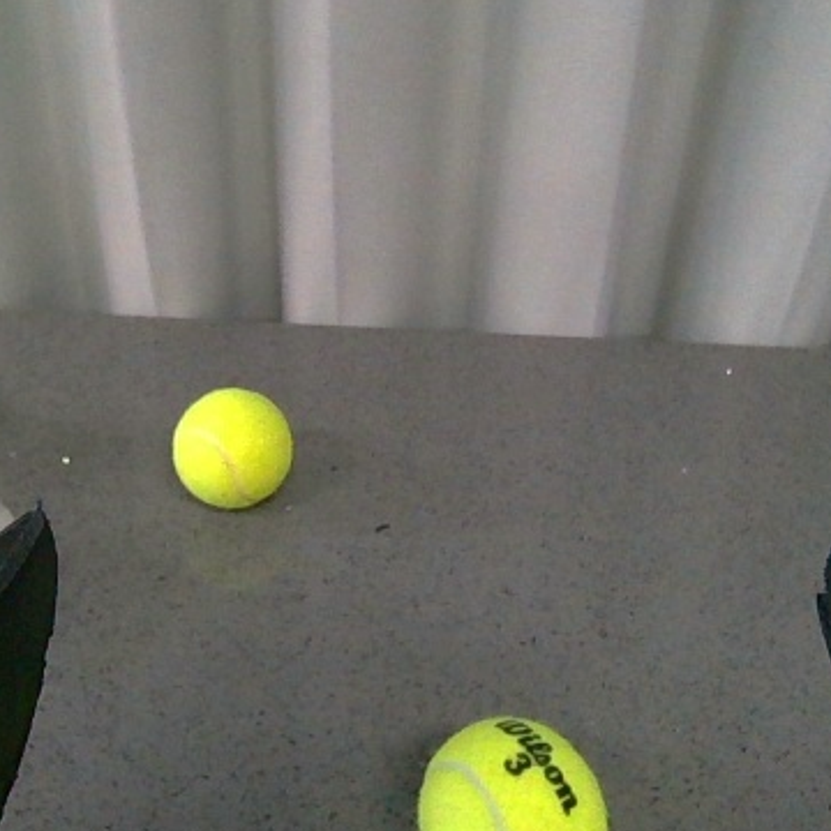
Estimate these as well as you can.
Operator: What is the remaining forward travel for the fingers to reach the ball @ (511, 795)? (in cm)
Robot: Roughly 11.5 cm.
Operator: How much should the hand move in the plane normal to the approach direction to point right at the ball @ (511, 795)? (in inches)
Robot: 1.8 in to the right and 8.6 in down.
